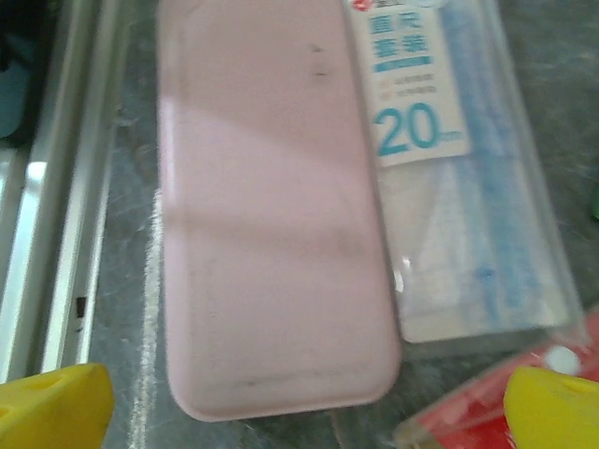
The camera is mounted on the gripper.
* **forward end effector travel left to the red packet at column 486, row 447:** 1.5in
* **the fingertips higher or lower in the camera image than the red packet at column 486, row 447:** Higher
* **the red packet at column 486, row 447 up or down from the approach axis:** Down
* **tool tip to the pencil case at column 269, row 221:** 3.3in
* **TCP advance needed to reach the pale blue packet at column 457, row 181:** 4.5in
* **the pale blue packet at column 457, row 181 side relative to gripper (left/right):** Right
